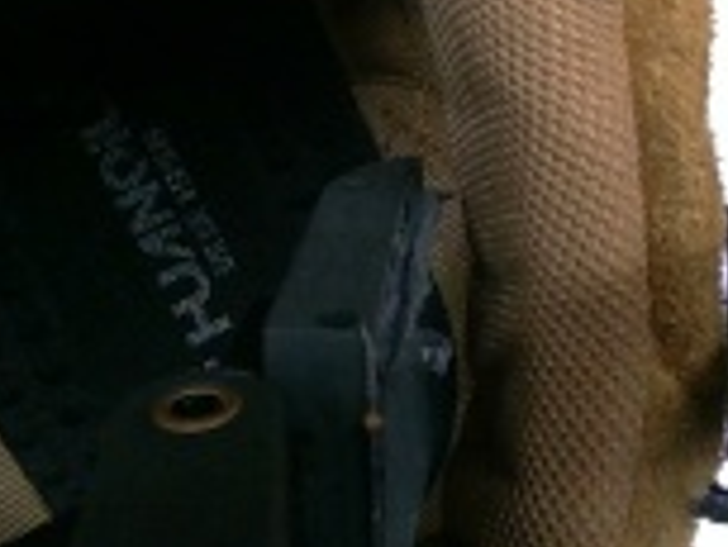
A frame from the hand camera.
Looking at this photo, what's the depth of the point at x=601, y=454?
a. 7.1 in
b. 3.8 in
b

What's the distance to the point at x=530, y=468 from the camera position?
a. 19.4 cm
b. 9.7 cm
b

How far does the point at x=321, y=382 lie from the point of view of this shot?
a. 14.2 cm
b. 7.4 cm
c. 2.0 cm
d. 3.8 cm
b

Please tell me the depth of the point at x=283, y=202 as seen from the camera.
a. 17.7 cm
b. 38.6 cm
a

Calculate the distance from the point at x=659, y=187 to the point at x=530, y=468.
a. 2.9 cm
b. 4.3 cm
a

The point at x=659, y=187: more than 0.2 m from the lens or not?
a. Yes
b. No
b

